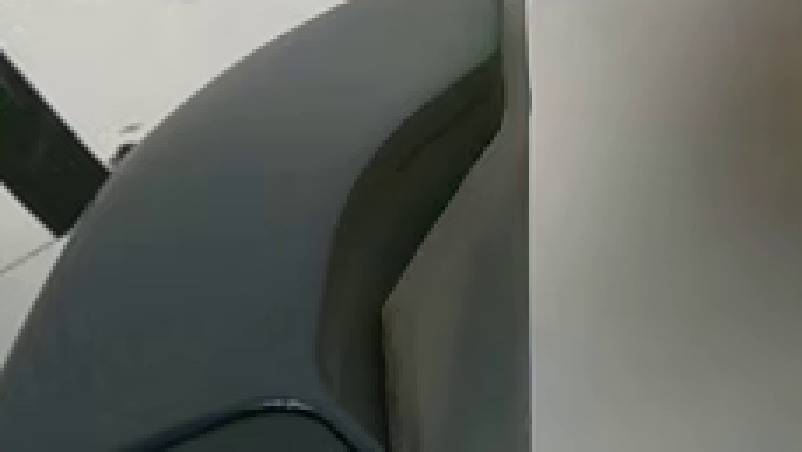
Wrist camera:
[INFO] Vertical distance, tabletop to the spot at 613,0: 0.0 centimetres
